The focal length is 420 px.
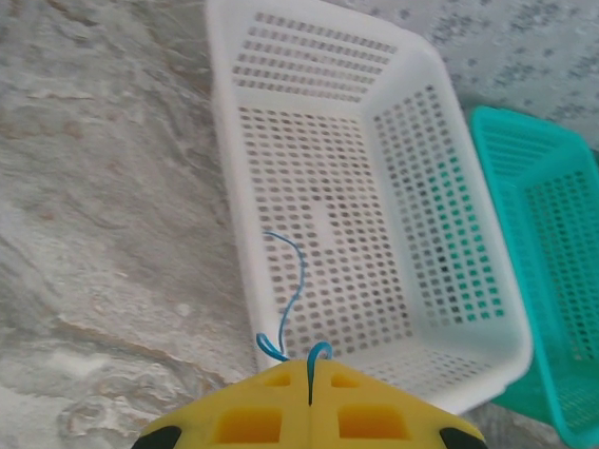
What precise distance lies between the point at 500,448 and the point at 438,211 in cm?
27.8

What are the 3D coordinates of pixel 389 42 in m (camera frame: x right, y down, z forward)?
(0.092, -0.185, 0.419)

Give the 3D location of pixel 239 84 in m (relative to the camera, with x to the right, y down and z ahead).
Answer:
(-0.058, -0.135, 0.403)

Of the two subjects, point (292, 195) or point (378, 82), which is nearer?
point (292, 195)

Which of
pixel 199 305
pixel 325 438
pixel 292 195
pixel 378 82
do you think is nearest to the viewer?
pixel 325 438

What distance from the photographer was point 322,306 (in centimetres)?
38.5

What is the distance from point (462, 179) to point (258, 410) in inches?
15.31

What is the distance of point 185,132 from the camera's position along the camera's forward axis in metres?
0.38

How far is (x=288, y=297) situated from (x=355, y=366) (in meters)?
0.09

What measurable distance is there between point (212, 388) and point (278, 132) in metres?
0.25

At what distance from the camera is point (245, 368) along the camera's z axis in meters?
0.34

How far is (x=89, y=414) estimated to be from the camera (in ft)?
0.90

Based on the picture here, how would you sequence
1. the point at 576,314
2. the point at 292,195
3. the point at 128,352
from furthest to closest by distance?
the point at 576,314 > the point at 292,195 > the point at 128,352

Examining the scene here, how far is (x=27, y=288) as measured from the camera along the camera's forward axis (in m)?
0.28

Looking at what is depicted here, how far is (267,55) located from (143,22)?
12.3 cm

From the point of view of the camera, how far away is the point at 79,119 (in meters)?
0.33

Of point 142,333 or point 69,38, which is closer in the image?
point 142,333

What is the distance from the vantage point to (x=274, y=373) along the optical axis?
0.272 feet

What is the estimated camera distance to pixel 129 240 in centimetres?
32.3

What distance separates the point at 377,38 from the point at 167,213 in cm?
26.3

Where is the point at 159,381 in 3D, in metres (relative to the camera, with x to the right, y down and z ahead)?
(-0.103, 0.116, 0.303)

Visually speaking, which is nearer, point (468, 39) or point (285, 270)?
point (285, 270)

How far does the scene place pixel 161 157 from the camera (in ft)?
1.18
